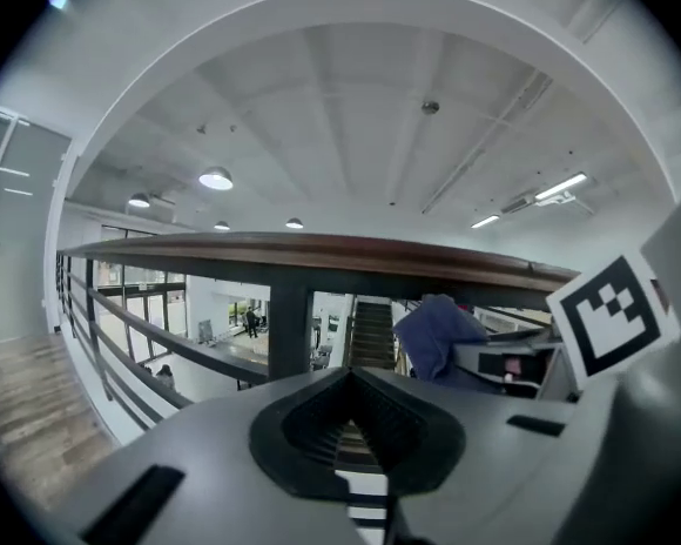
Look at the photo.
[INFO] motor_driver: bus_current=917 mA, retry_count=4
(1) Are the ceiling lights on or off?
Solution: The ceiling lights are on.
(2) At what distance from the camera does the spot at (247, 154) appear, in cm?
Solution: 352
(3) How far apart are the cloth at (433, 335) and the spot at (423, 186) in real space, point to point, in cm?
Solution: 550
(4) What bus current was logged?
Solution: 917 mA
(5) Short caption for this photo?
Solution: Gripper by an indoor balcony railing
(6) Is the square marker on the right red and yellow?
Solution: No, it's black and white.
